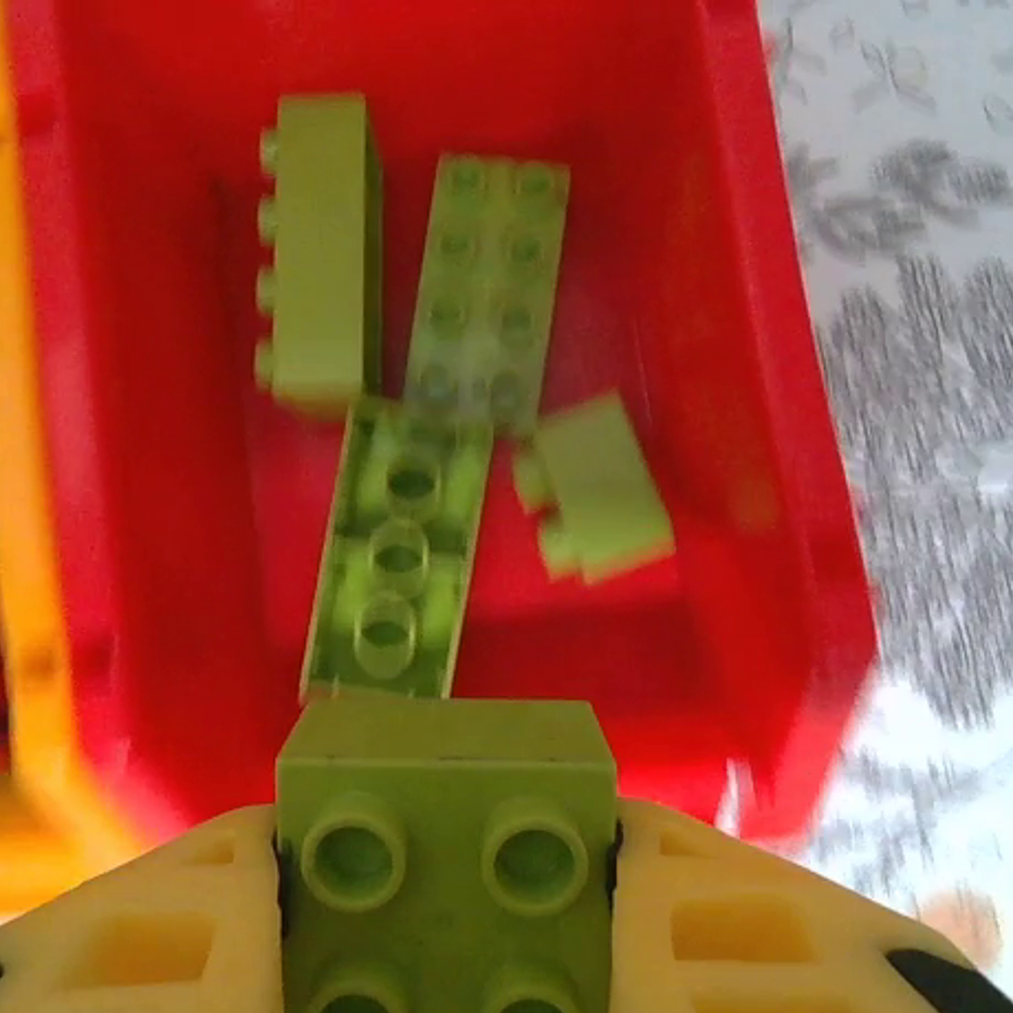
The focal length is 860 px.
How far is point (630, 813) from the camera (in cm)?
8.2
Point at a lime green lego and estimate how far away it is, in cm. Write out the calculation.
Position in the image: (450, 826)
Edges: (282, 876), (611, 876)
Size in the image = 611 − 282 = 329 px
True size ≈ 2.9 cm
Depth = focal length × true size / size in the image = 860 × 2.9 / 329 = 7.6 cm
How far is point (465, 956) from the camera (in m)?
0.073
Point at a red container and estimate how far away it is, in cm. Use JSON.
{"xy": [719, 659], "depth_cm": 17.4}
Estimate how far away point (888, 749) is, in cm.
19.5
